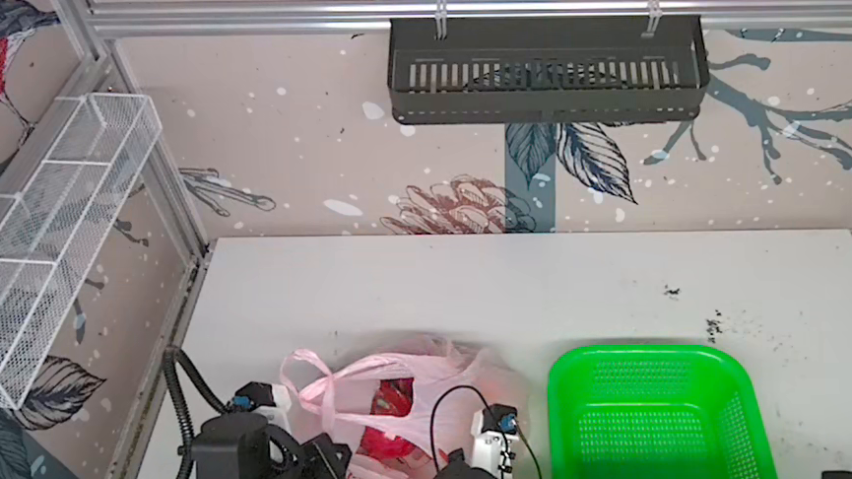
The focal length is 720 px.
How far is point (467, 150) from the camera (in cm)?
116.7
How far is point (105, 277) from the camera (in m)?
1.038
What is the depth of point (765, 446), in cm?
88.5
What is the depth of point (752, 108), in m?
1.115
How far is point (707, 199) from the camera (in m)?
1.245
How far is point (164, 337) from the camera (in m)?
1.193
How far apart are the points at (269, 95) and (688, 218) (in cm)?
73.0
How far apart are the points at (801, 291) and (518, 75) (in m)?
0.578
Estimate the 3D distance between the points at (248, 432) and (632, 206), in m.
0.828
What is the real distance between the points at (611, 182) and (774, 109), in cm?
28.0
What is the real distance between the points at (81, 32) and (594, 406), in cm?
86.3
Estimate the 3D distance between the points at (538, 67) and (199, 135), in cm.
54.6
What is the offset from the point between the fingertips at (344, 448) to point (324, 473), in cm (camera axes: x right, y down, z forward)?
0.4, 0.2, -10.8
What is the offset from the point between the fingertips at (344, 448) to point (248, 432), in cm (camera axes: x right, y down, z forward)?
-3.8, -5.7, -20.4
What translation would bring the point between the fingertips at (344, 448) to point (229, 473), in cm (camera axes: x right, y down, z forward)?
-4.9, -2.5, -22.0
